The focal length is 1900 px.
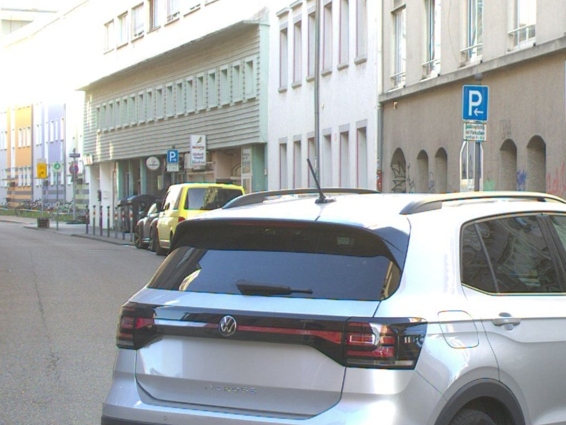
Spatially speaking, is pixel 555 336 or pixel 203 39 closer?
pixel 555 336

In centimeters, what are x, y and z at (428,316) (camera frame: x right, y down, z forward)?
(60, 43, 789)

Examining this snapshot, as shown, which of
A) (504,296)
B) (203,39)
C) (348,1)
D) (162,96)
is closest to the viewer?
(504,296)

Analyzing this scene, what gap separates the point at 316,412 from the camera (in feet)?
25.6

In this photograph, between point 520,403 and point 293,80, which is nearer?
point 520,403

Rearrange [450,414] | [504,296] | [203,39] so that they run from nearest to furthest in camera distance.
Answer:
[450,414] < [504,296] < [203,39]

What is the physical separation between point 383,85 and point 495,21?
1015 centimetres

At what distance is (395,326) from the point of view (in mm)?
7751

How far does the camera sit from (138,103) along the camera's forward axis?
259 ft

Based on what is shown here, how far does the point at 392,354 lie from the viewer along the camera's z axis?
744 cm

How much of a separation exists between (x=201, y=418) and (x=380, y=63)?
33441mm

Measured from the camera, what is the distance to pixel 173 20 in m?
73.6

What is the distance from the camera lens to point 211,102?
6481 cm

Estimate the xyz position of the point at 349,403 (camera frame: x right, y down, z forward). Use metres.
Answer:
(0.27, 0.77, 7.72)

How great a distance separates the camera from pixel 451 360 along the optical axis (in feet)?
25.9

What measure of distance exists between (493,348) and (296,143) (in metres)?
45.1

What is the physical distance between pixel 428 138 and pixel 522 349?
27813 mm

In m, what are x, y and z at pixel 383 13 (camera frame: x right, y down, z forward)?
(2.15, -4.22, 40.52)

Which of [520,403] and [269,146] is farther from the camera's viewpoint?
[269,146]

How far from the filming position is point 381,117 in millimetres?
41085

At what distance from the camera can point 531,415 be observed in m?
8.31

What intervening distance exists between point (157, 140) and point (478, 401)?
66.8 m

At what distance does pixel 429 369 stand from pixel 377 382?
238 mm
